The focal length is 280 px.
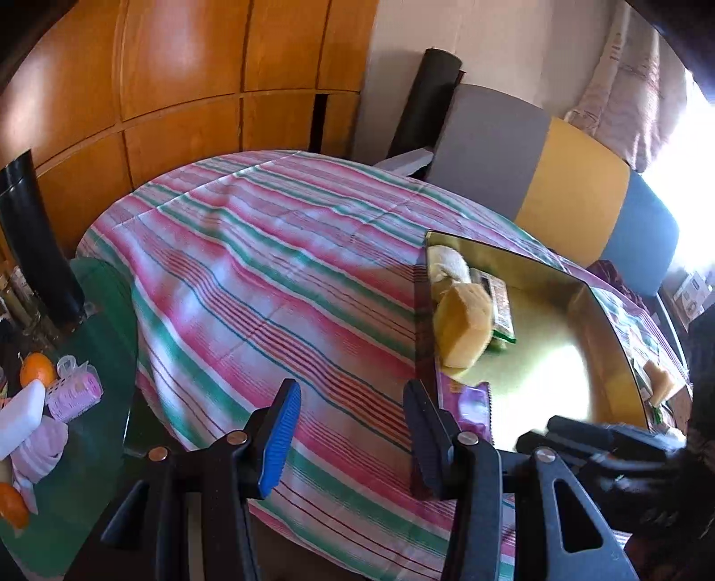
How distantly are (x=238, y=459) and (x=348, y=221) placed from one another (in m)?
0.366

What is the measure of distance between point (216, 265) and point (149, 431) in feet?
0.630

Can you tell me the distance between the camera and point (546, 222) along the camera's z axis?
77.1cm

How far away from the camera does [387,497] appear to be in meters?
0.155

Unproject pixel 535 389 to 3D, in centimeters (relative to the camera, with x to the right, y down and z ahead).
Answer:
(19.1, 8.1, 23.0)

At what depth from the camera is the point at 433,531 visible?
5.45 inches

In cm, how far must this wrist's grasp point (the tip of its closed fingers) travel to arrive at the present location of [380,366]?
10.3

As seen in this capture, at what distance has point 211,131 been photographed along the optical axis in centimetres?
58.3

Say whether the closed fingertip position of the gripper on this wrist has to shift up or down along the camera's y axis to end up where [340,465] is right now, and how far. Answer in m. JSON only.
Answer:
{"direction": "down", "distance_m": 0.072}

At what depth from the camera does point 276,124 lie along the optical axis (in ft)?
2.568

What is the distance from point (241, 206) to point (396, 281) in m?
0.271

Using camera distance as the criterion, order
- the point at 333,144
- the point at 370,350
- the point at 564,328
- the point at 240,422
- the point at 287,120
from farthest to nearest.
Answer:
1. the point at 333,144
2. the point at 287,120
3. the point at 564,328
4. the point at 370,350
5. the point at 240,422

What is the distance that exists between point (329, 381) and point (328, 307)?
0.081 metres

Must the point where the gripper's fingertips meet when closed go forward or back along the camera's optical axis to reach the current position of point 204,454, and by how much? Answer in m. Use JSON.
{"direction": "back", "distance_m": 0.065}

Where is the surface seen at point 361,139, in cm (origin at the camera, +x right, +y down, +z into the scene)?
(5.0, -89.0, 121.8)

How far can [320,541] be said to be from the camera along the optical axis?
132 mm

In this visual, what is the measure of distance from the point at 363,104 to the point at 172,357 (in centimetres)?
142.7

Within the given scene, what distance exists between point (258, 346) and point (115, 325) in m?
0.179

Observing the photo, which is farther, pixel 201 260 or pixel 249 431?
pixel 201 260

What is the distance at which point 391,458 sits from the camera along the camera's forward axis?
17.6 cm

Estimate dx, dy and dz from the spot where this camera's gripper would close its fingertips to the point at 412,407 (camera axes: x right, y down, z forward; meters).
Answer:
(0.025, 0.004, -0.027)

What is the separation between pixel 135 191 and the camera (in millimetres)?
419

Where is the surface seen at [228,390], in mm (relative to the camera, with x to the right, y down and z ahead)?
(-97, 62, 194)

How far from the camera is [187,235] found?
1.049 ft

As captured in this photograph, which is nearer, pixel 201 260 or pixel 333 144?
pixel 201 260

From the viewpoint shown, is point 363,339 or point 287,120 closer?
point 363,339

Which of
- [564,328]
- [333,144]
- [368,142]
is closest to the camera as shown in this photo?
[564,328]
